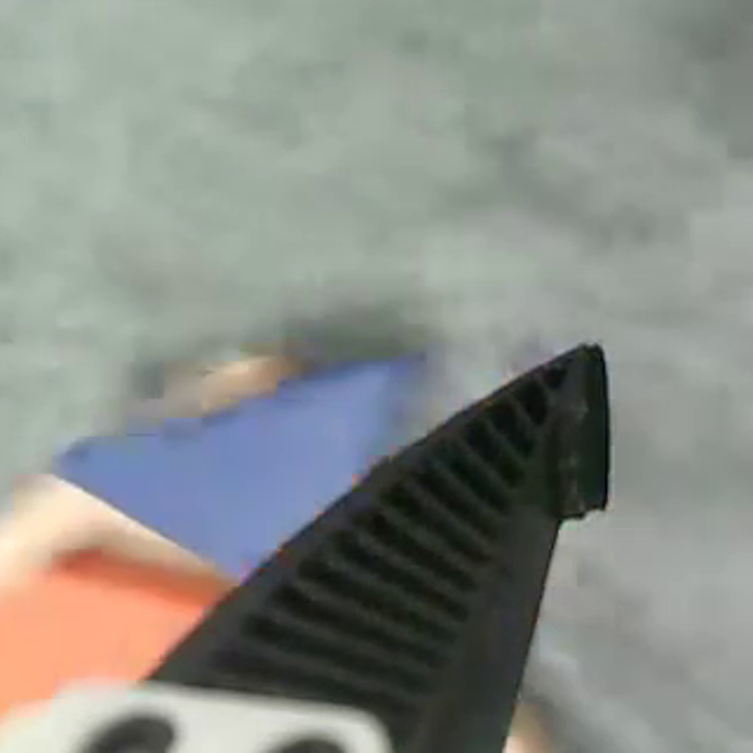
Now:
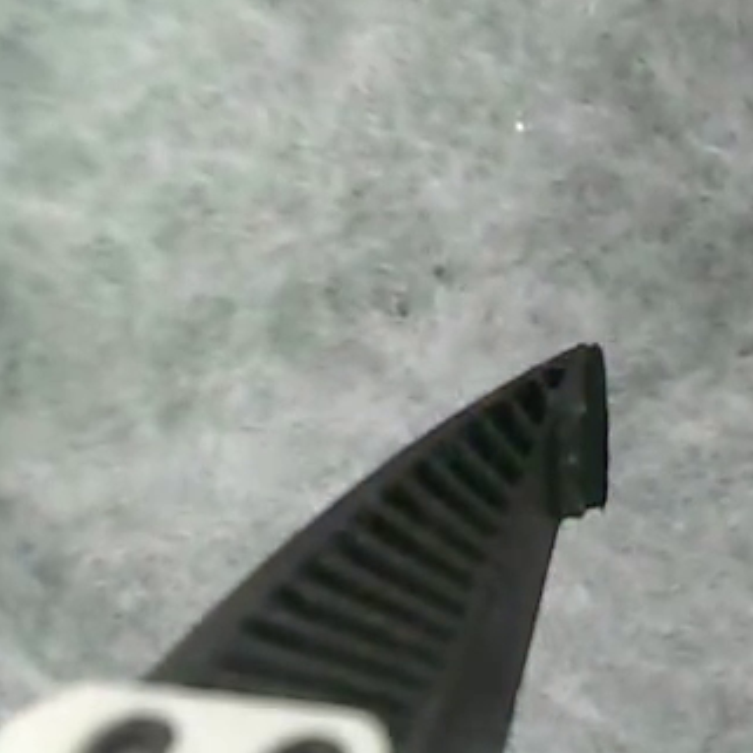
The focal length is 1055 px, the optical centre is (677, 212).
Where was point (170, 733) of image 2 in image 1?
on the gripper
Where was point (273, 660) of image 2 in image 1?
on the gripper
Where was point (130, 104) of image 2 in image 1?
[749, 266]
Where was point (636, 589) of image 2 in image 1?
out of view
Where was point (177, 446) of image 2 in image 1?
out of view
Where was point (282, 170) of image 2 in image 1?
out of view
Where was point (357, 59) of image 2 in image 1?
out of view
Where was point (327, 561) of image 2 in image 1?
on the gripper
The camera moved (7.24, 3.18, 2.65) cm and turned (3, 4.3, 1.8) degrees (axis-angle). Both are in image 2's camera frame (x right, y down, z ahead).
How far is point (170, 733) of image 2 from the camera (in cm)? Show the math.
In image 1: it moves with the camera, so can't triangulate
Depth by eye: about 7.1 cm
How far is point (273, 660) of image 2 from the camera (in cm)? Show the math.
In image 1: it moves with the camera, so can't triangulate
Depth by eye: about 8.0 cm
